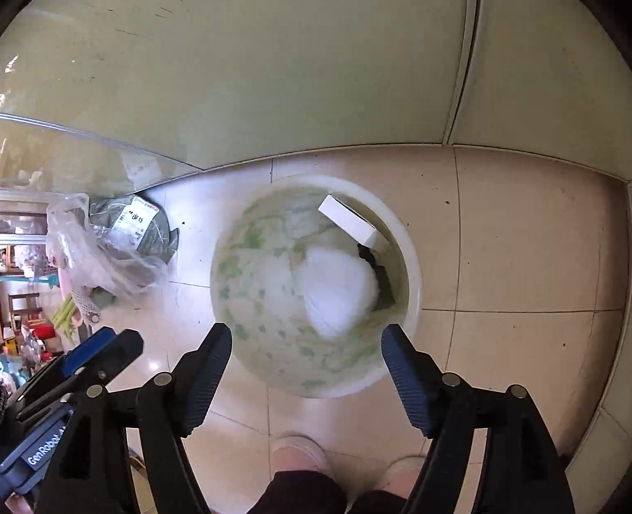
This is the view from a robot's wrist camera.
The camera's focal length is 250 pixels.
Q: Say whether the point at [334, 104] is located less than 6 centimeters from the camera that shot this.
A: no
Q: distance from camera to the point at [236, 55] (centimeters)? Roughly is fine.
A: Maybe 9 centimeters.
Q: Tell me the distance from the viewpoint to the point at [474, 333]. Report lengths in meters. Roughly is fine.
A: The depth is 0.26 meters.
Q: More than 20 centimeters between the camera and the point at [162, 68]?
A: no
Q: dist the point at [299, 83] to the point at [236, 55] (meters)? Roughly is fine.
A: roughly 0.04 meters
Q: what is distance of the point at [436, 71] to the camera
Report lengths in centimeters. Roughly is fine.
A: The point at [436, 71] sits about 9 centimeters away.
